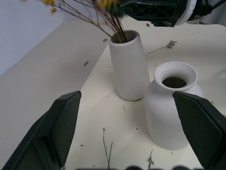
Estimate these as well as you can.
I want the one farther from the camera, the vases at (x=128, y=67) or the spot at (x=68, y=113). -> It would be the vases at (x=128, y=67).
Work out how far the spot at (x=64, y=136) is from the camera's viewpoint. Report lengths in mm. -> It's roughly 70 mm from the lens.
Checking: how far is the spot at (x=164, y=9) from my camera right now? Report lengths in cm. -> Close to 16.3 cm.
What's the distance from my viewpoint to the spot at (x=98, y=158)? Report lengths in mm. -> The spot at (x=98, y=158) sits about 246 mm away.
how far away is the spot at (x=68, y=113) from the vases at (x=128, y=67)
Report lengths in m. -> That's roughly 0.188 m.
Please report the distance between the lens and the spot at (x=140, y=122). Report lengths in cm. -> Its depth is about 27.2 cm.
